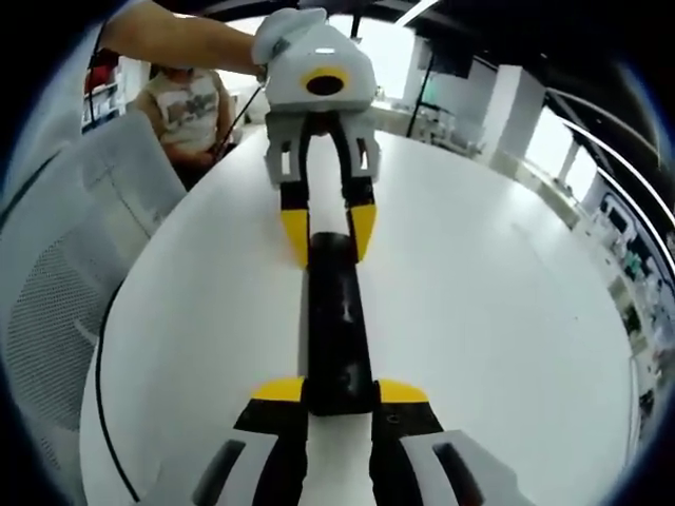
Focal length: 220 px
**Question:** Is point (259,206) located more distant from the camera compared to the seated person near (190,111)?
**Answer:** no

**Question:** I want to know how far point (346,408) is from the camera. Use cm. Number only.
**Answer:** 10.6

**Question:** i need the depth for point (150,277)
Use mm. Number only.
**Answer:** 155

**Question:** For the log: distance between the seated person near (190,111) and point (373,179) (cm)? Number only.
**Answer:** 90.5

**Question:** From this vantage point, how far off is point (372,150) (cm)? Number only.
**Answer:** 15.7

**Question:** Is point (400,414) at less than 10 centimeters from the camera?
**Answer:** yes

